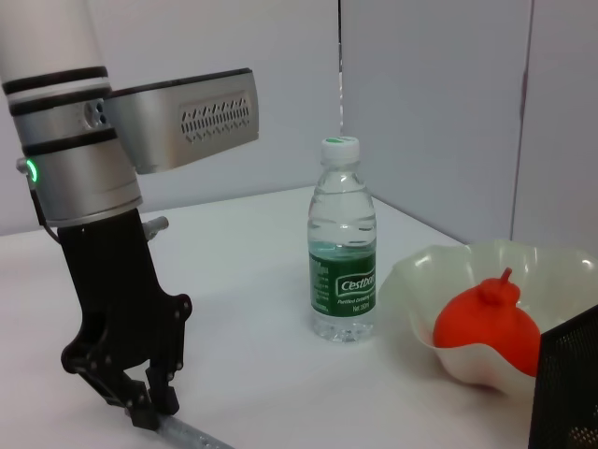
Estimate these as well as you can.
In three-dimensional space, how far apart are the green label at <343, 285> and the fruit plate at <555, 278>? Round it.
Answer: 20 centimetres or so.
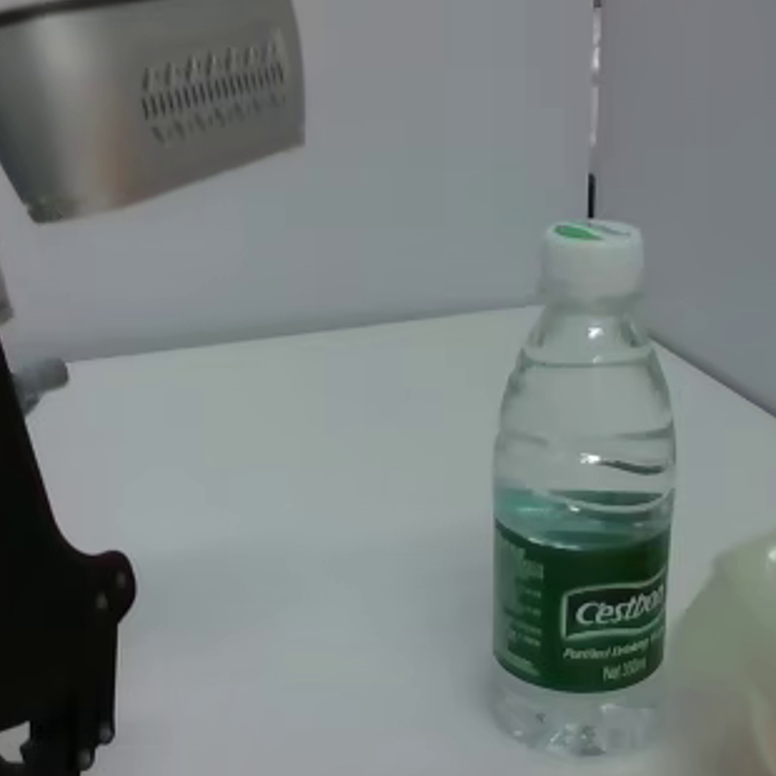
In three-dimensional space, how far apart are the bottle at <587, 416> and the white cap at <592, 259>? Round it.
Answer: 5 centimetres or so.
